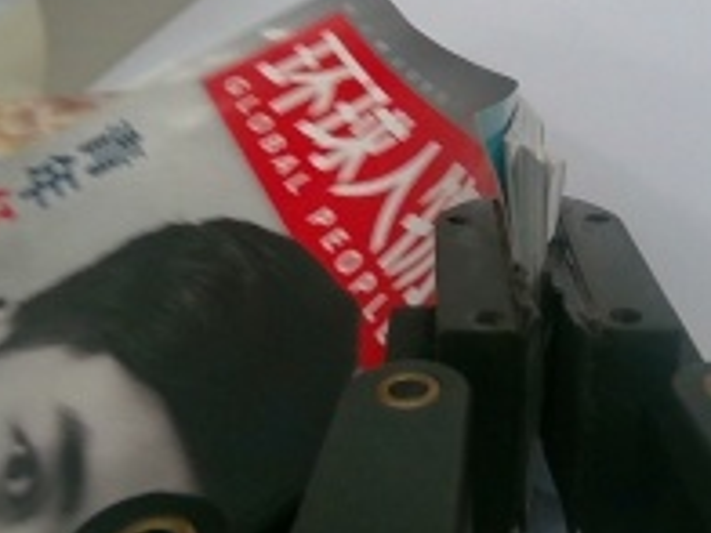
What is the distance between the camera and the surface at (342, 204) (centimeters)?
22.0 cm

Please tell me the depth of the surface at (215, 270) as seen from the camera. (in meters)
0.216 m

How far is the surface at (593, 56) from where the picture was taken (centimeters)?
29.0 cm

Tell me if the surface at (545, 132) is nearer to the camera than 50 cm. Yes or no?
Yes

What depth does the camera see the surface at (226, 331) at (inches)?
8.0 in

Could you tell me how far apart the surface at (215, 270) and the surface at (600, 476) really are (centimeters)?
15.1 cm

